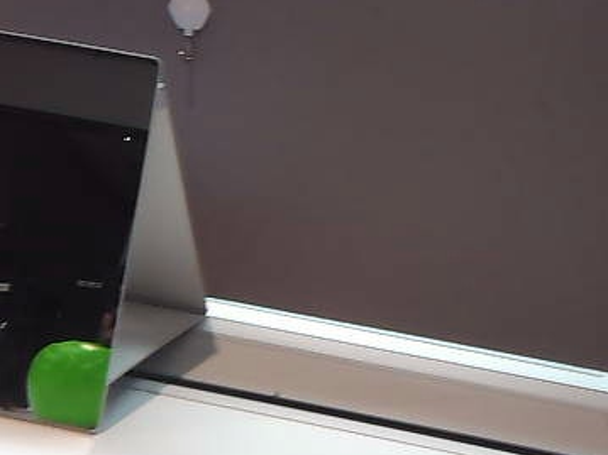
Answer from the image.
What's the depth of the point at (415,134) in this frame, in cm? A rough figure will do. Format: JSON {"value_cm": 61}
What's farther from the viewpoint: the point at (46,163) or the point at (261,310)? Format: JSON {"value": "point at (261,310)"}
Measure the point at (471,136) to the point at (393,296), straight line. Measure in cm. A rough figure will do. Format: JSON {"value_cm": 15}
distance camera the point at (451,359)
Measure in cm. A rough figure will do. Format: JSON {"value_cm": 66}
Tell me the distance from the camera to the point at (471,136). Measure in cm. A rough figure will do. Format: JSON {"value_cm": 60}
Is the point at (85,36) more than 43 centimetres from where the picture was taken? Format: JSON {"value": true}
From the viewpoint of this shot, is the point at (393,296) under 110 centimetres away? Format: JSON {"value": true}
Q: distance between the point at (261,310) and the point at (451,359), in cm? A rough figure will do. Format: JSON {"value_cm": 17}
